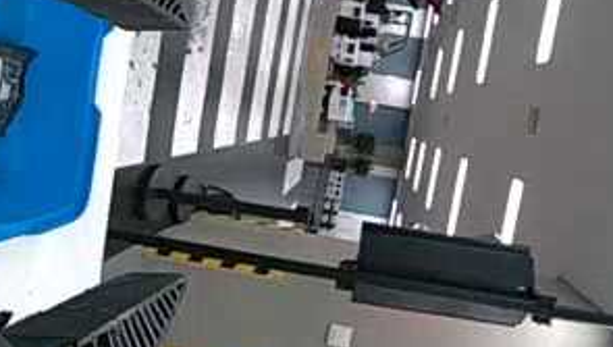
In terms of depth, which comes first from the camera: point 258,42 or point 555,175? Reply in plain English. The nearer to the camera, of point 258,42 and point 555,175, is point 555,175.
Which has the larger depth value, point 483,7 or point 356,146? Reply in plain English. Ranking point 483,7 and point 356,146 by depth, the farther comes out as point 356,146.
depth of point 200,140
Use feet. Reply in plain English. From the lens, point 200,140 is about 10.4 feet away.
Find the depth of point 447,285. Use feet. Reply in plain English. Measured from the camera, point 447,285 is 5.7 feet away.
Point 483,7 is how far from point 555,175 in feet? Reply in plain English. The straight-line distance between point 555,175 and point 483,7 is 14.5 feet.
